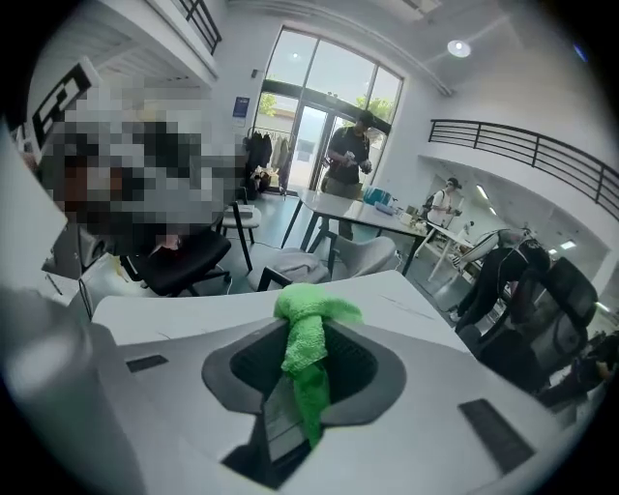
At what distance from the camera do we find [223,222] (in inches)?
39.06

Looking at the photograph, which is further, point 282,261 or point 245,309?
point 282,261

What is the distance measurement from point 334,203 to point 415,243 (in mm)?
861

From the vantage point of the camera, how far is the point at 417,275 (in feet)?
6.44

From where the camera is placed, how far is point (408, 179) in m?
3.70

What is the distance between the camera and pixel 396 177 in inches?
142.85

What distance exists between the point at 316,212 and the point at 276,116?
3.44m

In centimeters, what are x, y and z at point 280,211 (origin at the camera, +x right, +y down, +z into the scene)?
(-53.4, -66.5, 274.7)

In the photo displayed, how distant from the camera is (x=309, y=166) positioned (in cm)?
353.1

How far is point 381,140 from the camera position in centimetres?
334.4

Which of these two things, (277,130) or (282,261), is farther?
(277,130)

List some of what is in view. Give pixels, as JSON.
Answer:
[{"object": "cloth", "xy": [308, 353]}]

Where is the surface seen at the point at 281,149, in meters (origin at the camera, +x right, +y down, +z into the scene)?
(-0.570, -2.060, 2.766)

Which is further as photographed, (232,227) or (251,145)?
(251,145)

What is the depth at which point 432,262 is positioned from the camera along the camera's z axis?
8.174ft

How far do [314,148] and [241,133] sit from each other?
1783 mm

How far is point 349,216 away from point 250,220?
0.78 meters

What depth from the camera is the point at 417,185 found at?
3831 millimetres
